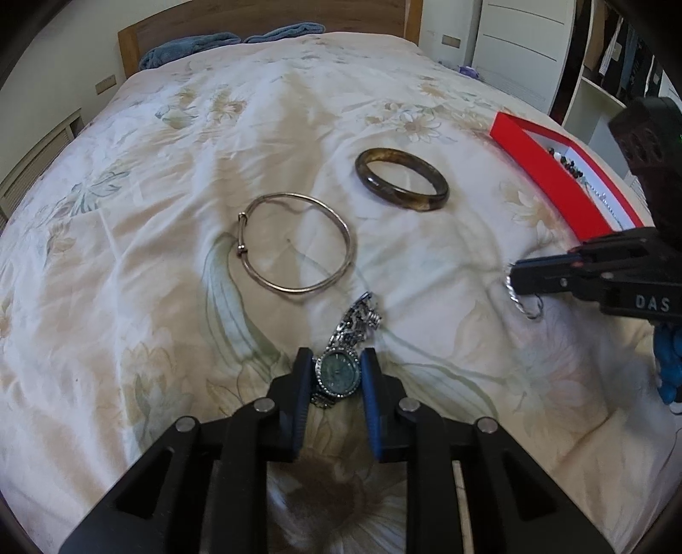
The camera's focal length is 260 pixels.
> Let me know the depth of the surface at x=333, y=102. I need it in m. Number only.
0.280
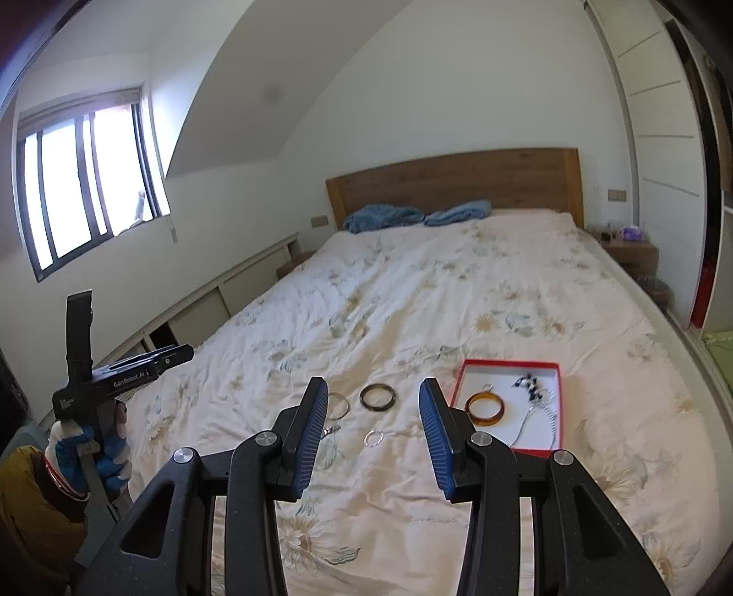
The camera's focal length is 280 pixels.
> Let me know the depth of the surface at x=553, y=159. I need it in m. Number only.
1.364
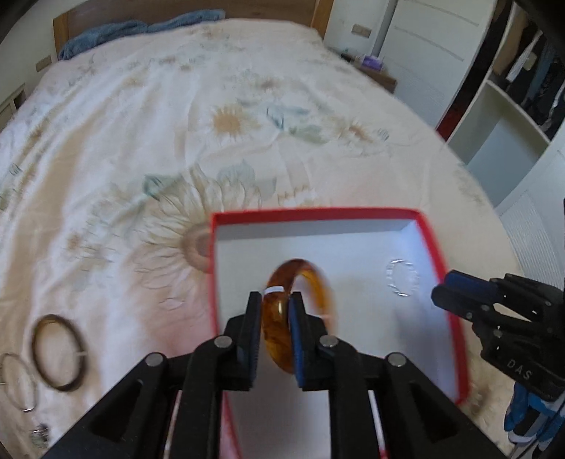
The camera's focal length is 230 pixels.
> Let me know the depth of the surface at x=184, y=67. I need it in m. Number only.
0.426
